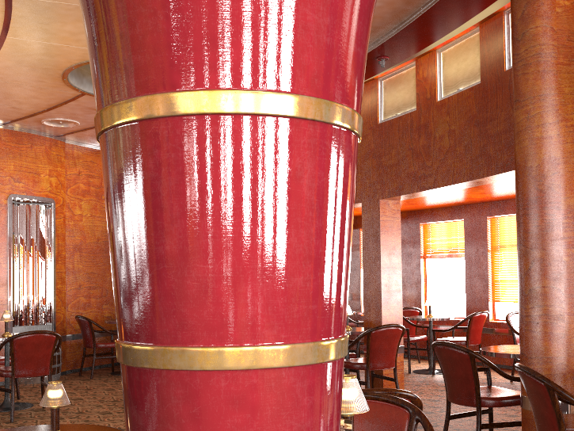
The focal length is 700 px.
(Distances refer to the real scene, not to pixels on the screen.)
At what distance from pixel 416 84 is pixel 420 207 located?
148 inches

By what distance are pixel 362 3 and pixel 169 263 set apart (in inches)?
12.6

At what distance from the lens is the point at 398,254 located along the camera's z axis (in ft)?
24.0

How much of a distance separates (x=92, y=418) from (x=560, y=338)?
4267 millimetres

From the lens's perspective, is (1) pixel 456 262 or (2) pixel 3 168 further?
(1) pixel 456 262

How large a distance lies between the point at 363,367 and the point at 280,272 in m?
6.04

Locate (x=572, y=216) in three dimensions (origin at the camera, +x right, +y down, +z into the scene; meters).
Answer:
(1.66, 0.01, 4.07)

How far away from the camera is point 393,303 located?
7243mm

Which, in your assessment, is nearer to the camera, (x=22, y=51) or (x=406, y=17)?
(x=406, y=17)

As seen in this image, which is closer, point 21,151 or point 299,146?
point 299,146

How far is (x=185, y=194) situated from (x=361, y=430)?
2173mm

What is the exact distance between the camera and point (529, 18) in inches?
167

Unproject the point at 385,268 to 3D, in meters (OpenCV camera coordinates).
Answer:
(1.03, 0.55, 7.23)

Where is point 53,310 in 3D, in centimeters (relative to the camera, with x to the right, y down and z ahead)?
(-307, 126, 925)

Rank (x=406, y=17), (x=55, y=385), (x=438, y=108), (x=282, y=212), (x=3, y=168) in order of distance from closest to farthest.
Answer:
1. (x=282, y=212)
2. (x=55, y=385)
3. (x=406, y=17)
4. (x=438, y=108)
5. (x=3, y=168)

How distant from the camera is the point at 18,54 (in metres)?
6.14

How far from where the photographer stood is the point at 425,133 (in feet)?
21.6

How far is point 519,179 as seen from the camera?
4.24 metres

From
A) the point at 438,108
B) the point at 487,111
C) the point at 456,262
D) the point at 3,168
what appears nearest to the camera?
the point at 487,111

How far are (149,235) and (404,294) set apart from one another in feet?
34.1

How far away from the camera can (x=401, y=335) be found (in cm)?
661

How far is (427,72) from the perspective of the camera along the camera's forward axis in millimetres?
6589

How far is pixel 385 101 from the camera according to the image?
7.30m
